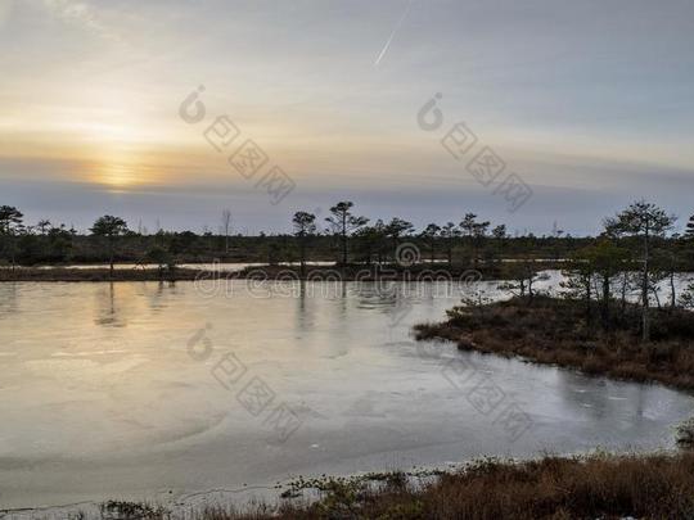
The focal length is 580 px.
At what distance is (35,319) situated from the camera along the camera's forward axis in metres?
24.3

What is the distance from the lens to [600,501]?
598 centimetres

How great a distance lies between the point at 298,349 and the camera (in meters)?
18.0

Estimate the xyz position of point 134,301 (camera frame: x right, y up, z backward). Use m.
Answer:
(-11.80, -2.29, -32.42)

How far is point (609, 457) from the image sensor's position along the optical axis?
781 centimetres

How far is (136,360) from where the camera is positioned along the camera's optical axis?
16.3 m

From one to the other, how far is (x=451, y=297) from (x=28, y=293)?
2626cm

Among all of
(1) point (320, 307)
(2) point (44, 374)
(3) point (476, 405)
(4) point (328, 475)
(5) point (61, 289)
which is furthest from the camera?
(5) point (61, 289)

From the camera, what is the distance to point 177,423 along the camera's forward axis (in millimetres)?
10739

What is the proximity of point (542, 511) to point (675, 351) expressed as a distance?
1204 cm

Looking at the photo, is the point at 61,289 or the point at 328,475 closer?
the point at 328,475

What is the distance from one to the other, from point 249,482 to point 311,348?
10247 millimetres

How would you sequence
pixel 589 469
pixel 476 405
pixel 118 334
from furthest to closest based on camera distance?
pixel 118 334
pixel 476 405
pixel 589 469

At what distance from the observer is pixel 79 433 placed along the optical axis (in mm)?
10108

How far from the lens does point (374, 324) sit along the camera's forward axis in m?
23.8

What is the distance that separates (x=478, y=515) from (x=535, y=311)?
64.1 ft

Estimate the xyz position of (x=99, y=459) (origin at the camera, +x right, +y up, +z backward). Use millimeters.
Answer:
(-3778, -3044, -8931)

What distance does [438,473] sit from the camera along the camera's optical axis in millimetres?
8093

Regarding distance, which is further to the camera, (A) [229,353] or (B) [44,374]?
(A) [229,353]

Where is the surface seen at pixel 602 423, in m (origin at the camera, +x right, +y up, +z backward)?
(4.77, -3.05, -10.87)

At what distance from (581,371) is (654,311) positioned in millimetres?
7559

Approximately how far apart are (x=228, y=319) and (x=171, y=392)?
12066 mm

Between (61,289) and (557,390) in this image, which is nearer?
(557,390)
